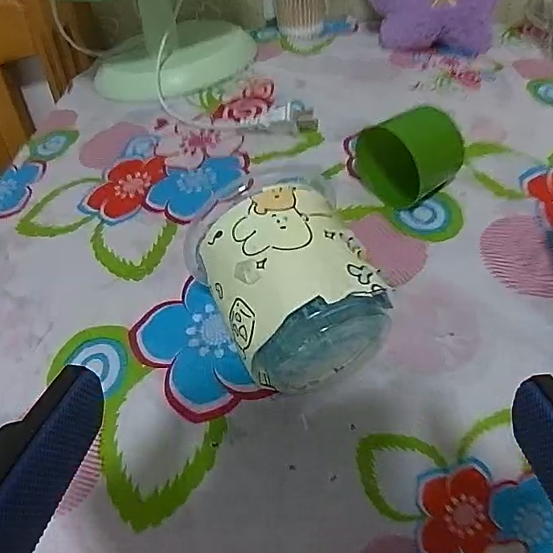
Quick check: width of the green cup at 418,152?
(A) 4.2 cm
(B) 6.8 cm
B
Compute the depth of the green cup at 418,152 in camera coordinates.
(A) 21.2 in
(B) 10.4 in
B
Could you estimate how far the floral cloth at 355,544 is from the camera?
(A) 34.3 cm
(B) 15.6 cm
B
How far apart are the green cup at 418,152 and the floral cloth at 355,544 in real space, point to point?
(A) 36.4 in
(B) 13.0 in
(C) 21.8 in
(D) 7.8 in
D
